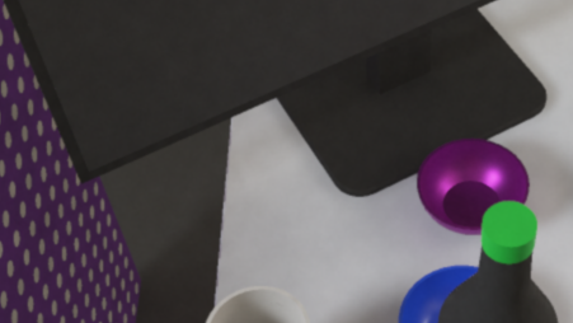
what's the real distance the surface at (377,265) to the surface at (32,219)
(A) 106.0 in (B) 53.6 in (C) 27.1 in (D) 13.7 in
C

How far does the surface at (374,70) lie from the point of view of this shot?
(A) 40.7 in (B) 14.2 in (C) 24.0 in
A

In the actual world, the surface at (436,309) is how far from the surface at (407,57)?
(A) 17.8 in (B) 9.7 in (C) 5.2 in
B

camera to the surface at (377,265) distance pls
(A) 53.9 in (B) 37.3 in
B

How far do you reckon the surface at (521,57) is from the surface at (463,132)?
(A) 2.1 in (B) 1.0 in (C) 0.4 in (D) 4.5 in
D

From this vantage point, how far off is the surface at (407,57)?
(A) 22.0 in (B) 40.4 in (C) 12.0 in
B

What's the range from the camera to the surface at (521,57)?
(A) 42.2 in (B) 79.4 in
A

